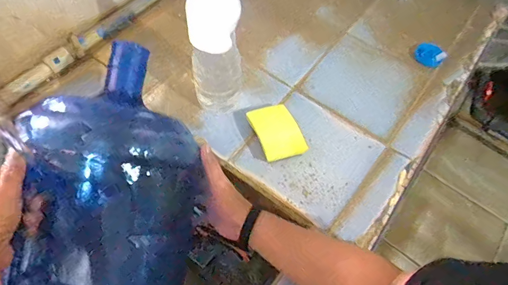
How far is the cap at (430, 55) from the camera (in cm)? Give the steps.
Endpoints: (417, 46), (441, 63)
Actual span ≈ 6.0 cm
Span in the image = √((441 − 417)² + (63 − 46)²) = 29 px
Focal length ≈ 350 px
Distance from the camera = focal length × actual span / span in the image = 350 × 6.0 / 29 = 72.4 cm
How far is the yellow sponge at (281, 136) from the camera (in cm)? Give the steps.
Endpoints: (264, 106), (289, 157)
Actual span ≈ 9.6 cm
Span in the image = √((289 − 264)² + (157 − 106)²) = 57 px
Distance from the camera = focal length × actual span / span in the image = 350 × 9.6 / 57 = 58.9 cm
